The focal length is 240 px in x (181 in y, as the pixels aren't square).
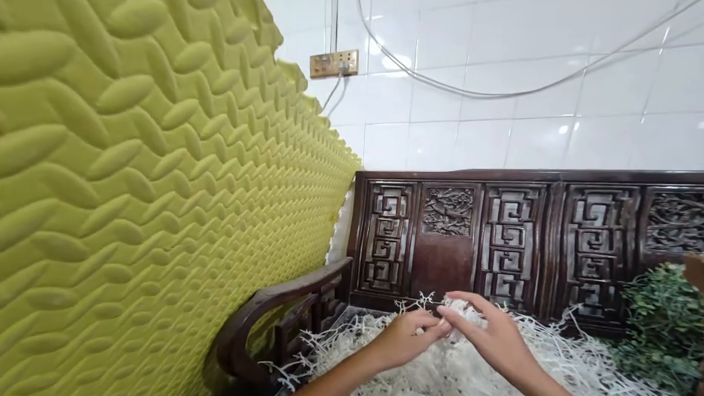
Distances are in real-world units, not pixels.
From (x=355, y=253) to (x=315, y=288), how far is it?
26.8cm

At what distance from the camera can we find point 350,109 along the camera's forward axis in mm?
884

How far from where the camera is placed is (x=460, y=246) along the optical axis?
71.4 cm

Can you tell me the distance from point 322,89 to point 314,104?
2.159 feet

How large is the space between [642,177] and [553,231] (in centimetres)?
28.1

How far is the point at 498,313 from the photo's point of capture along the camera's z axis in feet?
0.91

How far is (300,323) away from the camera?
0.52 metres

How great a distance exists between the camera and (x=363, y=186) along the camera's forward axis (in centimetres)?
85.2

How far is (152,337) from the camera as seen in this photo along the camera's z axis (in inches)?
7.71

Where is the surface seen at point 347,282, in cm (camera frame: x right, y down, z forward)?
(-1.7, 38.6, 77.6)

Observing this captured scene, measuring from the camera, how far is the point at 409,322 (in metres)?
0.31

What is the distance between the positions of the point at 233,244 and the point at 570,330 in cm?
91.2

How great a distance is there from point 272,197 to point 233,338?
0.28 metres

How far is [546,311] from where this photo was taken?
23.98 inches

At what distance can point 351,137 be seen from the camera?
0.89m

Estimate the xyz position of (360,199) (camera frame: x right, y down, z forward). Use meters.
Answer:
(0.031, 0.008, 0.845)

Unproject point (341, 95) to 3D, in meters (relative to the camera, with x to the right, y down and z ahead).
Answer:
(-0.032, -0.459, 0.892)

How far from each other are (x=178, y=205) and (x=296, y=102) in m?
0.19
